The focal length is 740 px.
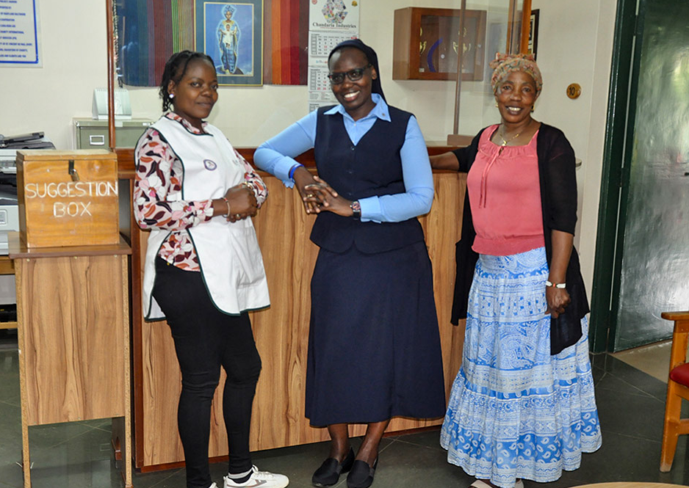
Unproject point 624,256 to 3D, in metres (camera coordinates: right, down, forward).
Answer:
(1.60, 0.07, 4.22)

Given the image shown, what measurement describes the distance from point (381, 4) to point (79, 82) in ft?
9.04

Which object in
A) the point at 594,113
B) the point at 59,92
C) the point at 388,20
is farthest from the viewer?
the point at 59,92

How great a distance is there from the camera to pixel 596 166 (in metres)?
4.13

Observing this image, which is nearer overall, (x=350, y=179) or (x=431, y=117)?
(x=350, y=179)

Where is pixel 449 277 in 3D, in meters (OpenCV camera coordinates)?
(0.44, 0.14, 3.05)

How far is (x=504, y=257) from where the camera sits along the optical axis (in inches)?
99.1

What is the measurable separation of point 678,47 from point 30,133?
399 cm

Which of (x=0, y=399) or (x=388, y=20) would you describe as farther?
(x=0, y=399)

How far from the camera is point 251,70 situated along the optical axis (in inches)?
110

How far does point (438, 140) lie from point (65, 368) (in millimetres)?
1748

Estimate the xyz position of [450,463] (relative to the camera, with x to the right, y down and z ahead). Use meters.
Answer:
(0.41, 0.85, 2.87)

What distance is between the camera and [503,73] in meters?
2.44

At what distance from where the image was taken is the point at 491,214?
98.7 inches

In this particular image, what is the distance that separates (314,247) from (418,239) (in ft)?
1.41

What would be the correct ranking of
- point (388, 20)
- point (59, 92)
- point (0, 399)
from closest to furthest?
point (388, 20), point (0, 399), point (59, 92)

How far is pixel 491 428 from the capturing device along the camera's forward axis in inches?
102

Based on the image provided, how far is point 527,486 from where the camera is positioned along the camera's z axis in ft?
9.09

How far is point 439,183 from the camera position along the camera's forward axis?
116 inches

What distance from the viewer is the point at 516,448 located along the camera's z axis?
258 centimetres

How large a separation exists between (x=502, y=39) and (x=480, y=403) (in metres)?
1.63

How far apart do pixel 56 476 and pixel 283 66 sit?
69.7 inches

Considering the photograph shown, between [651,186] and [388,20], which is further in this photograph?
[651,186]
